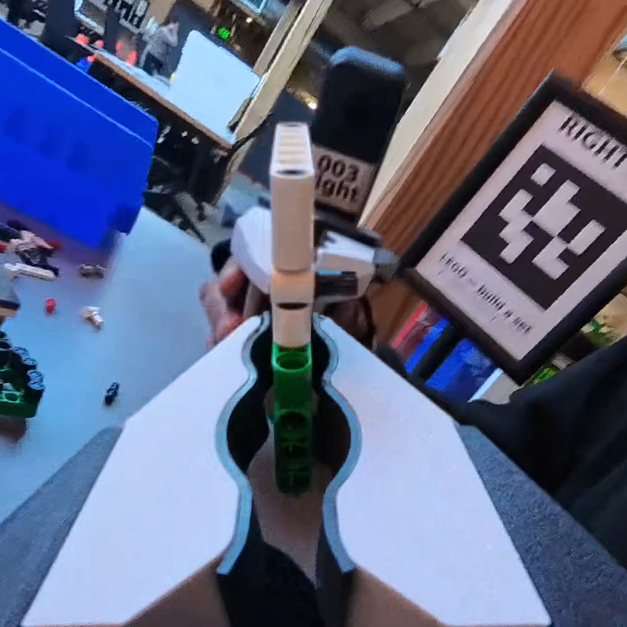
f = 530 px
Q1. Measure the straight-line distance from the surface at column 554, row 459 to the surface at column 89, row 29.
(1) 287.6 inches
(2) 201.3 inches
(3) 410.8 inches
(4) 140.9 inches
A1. (2)

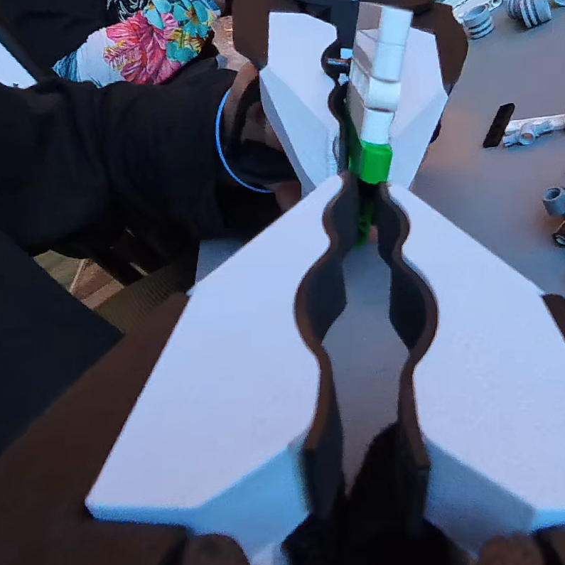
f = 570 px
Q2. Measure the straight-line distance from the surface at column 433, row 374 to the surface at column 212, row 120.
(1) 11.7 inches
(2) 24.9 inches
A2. (1)

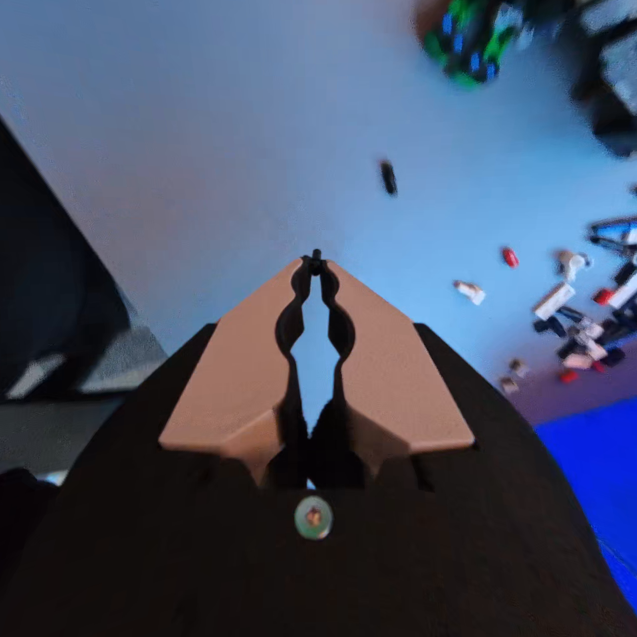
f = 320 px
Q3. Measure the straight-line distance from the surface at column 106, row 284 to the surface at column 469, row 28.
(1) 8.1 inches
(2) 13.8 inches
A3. (2)

